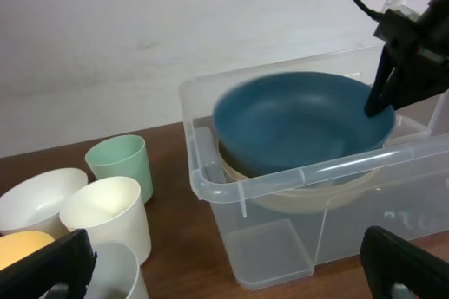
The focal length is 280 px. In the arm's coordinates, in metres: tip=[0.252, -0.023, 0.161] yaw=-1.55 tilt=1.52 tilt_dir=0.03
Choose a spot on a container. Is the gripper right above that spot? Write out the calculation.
Container: pixel (432, 191)
Spot straight below the gripper: below the picture
Error right in the picture ≈ 0.168 m
Error up in the picture ≈ 0.130 m
Picture right, in the arm's axes = (cos(yaw), sin(yaw)) = (cos(-1.55), sin(-1.55)) = (0.021, -1.000)
Picture up, in the arm's axes = (-sin(yaw), cos(yaw)) = (1.000, 0.021)
Move = error right × picture right + error up × picture up = 0.168 × (0.021, -1.000) + 0.130 × (1.000, 0.021) = (0.134, -0.165) m
Goal = tip + move = (0.252, -0.023) + (0.134, -0.165) = (0.386, -0.188) m
Length of the move = √(0.134² + (-0.165)²) = 0.213 m
Lined up (within 0.02 m)? 0.213 ≥ 0.02, so no
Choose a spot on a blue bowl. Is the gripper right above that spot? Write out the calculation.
Blue bowl: pixel (292, 121)
Spot straight below the gripper: below the picture
Error right in the picture ≈ 0.070 m
Error up in the picture ≈ 0.267 m
Picture right, in the arm's axes = (cos(yaw), sin(yaw)) = (cos(-1.55), sin(-1.55)) = (0.021, -1.000)
Picture up, in the arm's axes = (-sin(yaw), cos(yaw)) = (1.000, 0.021)
Move = error right × picture right + error up × picture up = 0.070 × (0.021, -1.000) + 0.267 × (1.000, 0.021) = (0.268, -0.064) m
Goal = tip + move = (0.252, -0.023) + (0.268, -0.064) = (0.520, -0.087) m
Length of the move = √(0.268² + (-0.064)²) = 0.276 m
Lined up (within 0.02 m)? 0.276 ≥ 0.02, so no
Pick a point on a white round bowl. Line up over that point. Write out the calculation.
White round bowl: pixel (25, 209)
Spot straight below the gripper: below the picture
Error right in the picture ≈ -0.315 m
Error up in the picture ≈ 0.236 m
Picture right, in the arm's axes = (cos(yaw), sin(yaw)) = (cos(-1.55), sin(-1.55)) = (0.021, -1.000)
Picture up, in the arm's axes = (-sin(yaw), cos(yaw)) = (1.000, 0.021)
Move = error right × picture right + error up × picture up = -0.315 × (0.021, -1.000) + 0.236 × (1.000, 0.021) = (0.229, 0.320) m
Goal = tip + move = (0.252, -0.023) + (0.229, 0.320) = (0.481, 0.297) m
Length of the move = √(0.229² + 0.320²) = 0.393 m
Already lined up (within 0.02 m)? 0.393 ≥ 0.02, so no
